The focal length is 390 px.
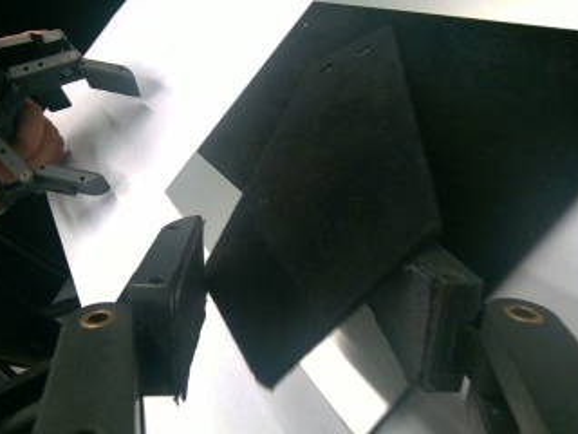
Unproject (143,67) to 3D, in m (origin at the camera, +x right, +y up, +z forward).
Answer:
(-0.122, 0.125, 0.318)

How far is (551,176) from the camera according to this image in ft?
0.38

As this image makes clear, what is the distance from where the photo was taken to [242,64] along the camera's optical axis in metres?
0.23

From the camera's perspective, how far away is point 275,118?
19.3 centimetres

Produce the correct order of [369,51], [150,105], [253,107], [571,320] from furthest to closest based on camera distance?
[150,105] > [253,107] > [369,51] > [571,320]

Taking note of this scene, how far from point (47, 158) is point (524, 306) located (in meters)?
0.33

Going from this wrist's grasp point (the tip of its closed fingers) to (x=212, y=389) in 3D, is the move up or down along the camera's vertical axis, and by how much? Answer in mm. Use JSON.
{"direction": "down", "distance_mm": 58}

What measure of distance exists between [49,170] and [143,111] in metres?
0.08

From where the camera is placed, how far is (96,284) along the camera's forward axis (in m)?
0.22

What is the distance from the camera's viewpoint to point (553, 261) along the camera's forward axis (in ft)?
0.35

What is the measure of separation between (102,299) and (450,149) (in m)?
0.19

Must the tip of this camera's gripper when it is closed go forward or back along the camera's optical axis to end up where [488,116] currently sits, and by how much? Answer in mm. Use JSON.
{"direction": "forward", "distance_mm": 20}

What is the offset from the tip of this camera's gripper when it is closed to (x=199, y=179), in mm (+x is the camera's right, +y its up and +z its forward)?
(-46, 26, 93)

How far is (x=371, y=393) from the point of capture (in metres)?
0.12

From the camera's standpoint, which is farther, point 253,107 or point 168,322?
point 253,107

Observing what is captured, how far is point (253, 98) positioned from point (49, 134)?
7.65 inches

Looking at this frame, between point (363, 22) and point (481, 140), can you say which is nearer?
point (481, 140)

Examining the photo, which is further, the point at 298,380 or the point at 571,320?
the point at 298,380

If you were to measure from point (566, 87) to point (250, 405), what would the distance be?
0.14 meters

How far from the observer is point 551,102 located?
0.12 m

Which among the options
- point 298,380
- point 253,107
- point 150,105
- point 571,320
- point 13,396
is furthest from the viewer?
point 150,105

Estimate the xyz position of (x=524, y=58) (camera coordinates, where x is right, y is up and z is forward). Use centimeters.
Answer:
(7.7, 5.2, 13.5)

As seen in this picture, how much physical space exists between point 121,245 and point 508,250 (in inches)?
7.57

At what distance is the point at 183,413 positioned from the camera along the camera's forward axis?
14.7cm

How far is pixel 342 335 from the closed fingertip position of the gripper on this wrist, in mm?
39

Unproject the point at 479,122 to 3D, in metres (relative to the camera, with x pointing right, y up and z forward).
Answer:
(0.062, 0.031, 0.134)

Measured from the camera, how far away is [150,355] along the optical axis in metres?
0.07
